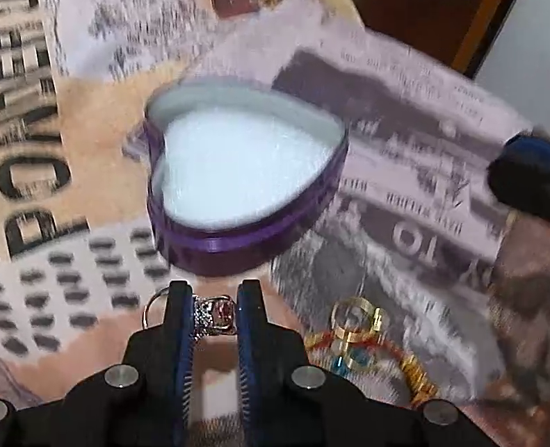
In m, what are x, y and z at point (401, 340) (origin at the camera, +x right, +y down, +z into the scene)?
(0.057, 0.052, 0.181)

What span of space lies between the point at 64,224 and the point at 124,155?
2.17 inches

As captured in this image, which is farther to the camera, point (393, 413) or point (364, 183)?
point (364, 183)

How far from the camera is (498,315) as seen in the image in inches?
7.45

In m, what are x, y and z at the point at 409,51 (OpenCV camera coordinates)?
(0.122, -0.147, 0.341)

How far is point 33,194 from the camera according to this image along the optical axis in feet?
0.63

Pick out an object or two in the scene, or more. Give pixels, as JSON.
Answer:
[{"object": "jewelled ring", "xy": [213, 315]}]

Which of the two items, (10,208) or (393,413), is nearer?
(393,413)

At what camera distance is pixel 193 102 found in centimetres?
21.3

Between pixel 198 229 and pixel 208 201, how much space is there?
0.077 ft

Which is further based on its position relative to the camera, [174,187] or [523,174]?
[174,187]

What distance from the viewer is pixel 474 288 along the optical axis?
197 mm

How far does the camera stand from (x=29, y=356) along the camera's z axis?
140 millimetres

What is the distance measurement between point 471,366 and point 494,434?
0.03 metres

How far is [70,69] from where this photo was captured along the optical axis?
9.23 inches

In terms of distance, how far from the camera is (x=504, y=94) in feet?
3.75

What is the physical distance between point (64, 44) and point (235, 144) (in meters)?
0.15

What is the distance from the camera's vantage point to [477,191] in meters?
0.23
